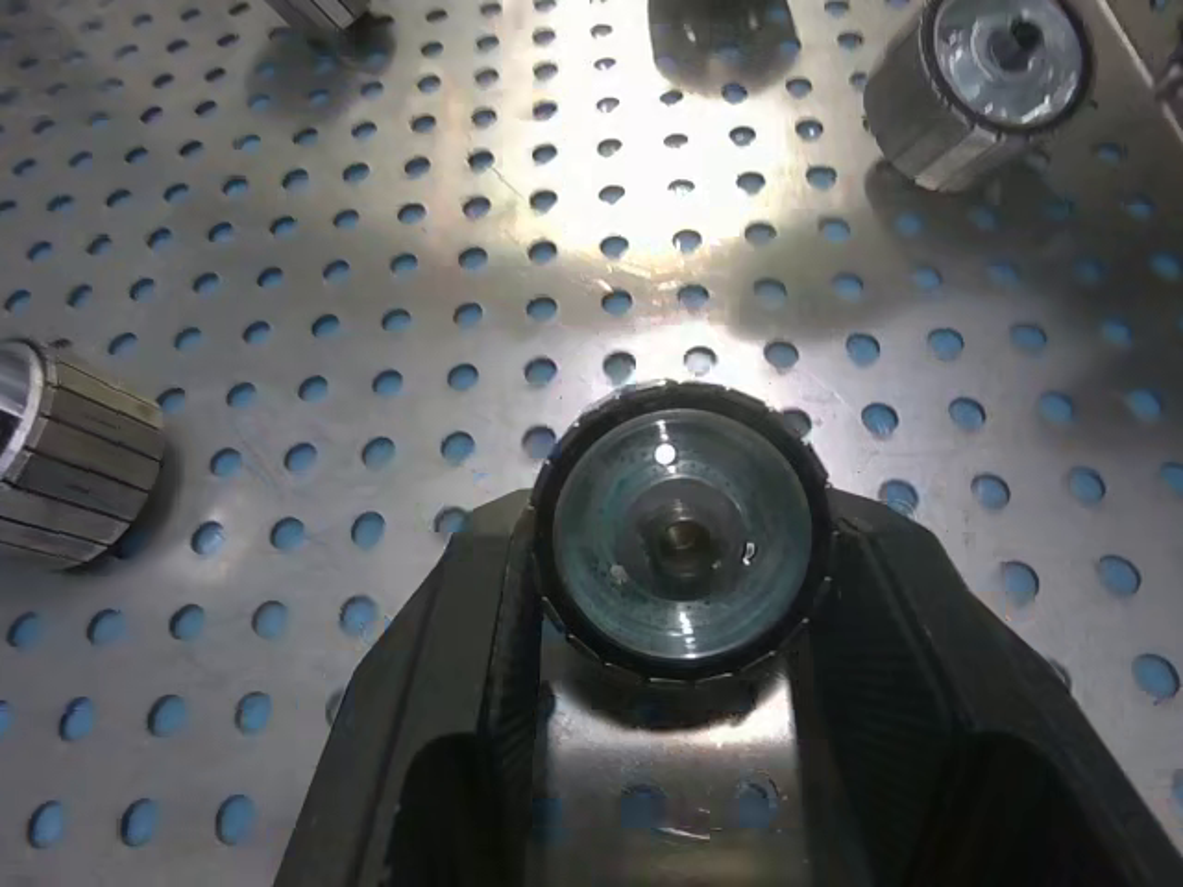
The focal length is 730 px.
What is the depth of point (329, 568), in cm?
11.9
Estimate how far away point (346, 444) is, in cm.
13.0
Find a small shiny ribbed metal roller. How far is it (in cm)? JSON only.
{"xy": [80, 438], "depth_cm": 11.3}
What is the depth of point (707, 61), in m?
0.170
